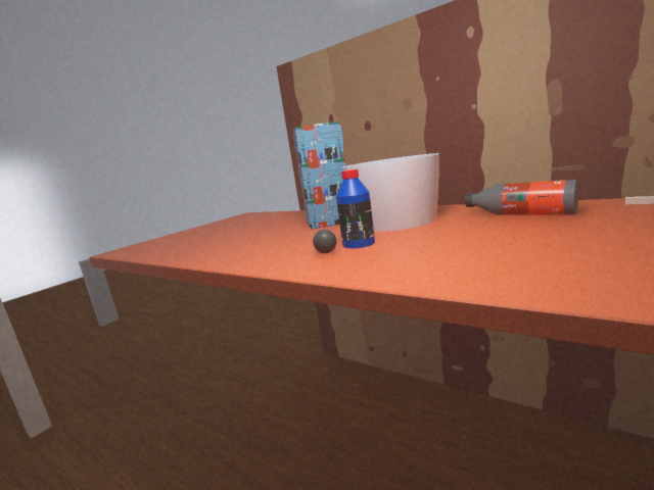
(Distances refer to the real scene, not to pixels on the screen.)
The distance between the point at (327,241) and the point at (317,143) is 31 cm.
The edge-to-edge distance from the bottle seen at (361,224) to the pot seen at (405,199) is 5 cm.
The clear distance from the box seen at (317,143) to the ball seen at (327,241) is 21 cm.
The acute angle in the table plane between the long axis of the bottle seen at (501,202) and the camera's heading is 47 deg.
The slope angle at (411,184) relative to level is 84 deg.
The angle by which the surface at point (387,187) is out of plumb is 6 deg.
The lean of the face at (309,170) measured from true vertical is 0 deg.
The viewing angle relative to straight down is 76 deg.
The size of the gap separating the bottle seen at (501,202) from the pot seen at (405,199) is 6 cm.
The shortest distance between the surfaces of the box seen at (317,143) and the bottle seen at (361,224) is 18 cm.
